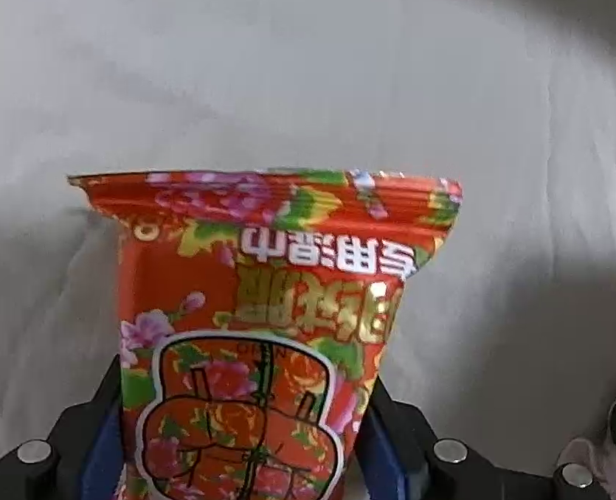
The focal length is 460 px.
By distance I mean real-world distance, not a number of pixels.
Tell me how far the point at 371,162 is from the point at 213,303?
58 mm

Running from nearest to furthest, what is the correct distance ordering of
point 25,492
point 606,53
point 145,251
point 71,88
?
point 25,492, point 145,251, point 71,88, point 606,53

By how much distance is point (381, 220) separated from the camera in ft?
0.276

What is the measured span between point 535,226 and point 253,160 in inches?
3.35

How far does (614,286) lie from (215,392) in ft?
0.434

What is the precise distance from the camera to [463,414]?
0.401 feet

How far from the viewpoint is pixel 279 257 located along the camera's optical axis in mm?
83

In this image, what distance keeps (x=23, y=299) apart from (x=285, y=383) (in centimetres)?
7.5

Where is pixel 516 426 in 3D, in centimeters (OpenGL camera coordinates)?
(6.8, -5.5, -12.6)

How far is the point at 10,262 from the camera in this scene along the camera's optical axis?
0.103 meters

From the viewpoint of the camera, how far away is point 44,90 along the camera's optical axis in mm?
104

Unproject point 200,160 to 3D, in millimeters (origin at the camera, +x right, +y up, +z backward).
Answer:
(-27, 23, -110)

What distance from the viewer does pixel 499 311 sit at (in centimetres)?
12.2

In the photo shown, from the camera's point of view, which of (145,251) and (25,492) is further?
(145,251)

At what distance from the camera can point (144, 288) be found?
0.268 ft

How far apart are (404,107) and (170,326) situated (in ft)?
0.273

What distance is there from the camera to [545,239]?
0.408 ft

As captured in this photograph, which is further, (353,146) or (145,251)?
(353,146)

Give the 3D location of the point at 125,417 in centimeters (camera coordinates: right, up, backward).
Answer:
(-3.8, -3.6, -8.6)

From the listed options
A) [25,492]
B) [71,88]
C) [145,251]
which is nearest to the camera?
[25,492]

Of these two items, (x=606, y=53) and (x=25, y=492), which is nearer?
(x=25, y=492)

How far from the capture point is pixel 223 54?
111 mm

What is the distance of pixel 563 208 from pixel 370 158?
0.216 ft
